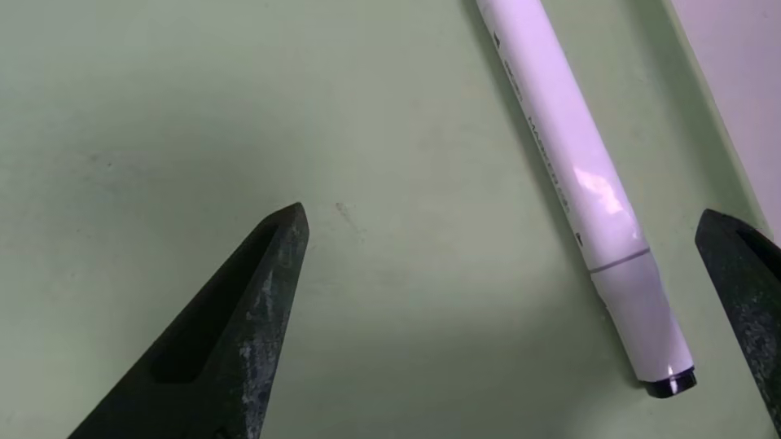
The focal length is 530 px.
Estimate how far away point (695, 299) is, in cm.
15.3
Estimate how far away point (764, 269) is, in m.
0.10
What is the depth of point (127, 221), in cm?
14.4
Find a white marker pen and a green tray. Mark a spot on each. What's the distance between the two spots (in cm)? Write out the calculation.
White marker pen: at (566, 161), depth ~ 14.2 cm
Green tray: at (185, 106), depth ~ 15.0 cm
Gap in the image plane ~ 10.9 cm
Depth gap = 15.0 - 14.2 = 0.8 cm
Distance = sqrt(gap in the image plane**2 + depth gap**2) = sqrt(10.9**2 + 0.8**2) = 10.9 cm
